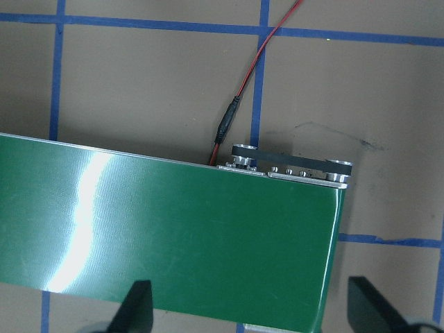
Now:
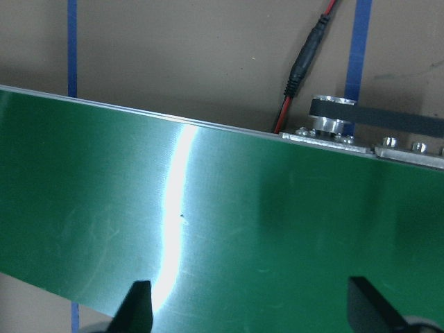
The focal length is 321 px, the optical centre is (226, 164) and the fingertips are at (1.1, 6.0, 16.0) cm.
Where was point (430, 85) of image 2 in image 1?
[295, 137]
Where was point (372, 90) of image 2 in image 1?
[265, 140]
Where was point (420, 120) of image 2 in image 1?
[292, 158]
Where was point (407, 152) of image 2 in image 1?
[283, 174]
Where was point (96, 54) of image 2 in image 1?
[74, 111]
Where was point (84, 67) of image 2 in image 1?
[63, 120]
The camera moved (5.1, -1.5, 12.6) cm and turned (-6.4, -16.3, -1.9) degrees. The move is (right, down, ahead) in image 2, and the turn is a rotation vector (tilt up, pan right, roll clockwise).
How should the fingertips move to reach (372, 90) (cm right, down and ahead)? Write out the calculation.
In image 1: (265, 140)
Lens distortion: small
Corrected for the turn = (265, 140) rotated by (6.4, 16.3, 1.9) degrees = (367, 103)
Disparity in y = 103 − 90 = 13 px
Pixels from centre = 103 − 164 = -61 px
Depth = (focal length × move down − pixels from centre × move ahead) ÷ disparity = (321 × (-1.5) − (-61) × 12.6) ÷ 13 = (-481.5 − (-768.6)) ÷ 13 = 287.1 ÷ 13 = 22.1 cm
Right of the camera = (x − centre x) × depth ÷ focal length = (372 − 226) × 22.1 ÷ 321 = 10.1 cm
Down from the camera = (y − centre y) × depth ÷ focal length = (90 − 164) × 22.1 ÷ 321 = -5.1 cm
From the fingertips = (right, down, depth) − fingertips = (10.1, -5.1, 22.1) − (1.1, 6.0, 16.0) = (9.0, -11.1, 6.1) cm
Between the fingers? no
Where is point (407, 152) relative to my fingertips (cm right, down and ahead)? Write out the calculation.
In image 1: (283, 174)
Lens distortion: small, but the parallax is too slight for a reliable depth
Depth by eye ≈ 16.2 cm
Right of the camera = (x − centre x) × depth ÷ focal length = (407 − 226) × 16.2 ÷ 321 = 9.1 cm
Down from the camera = (y − centre y) × depth ÷ focal length = (152 − 164) × 16.2 ÷ 321 = -0.6 cm
From the fingertips = (right, down, depth) − fingertips = (9.1, -0.6, 16.2) − (1.1, 6.0, 16.0) = (8.0, -6.6, 0.2) cm
Between the fingers? no
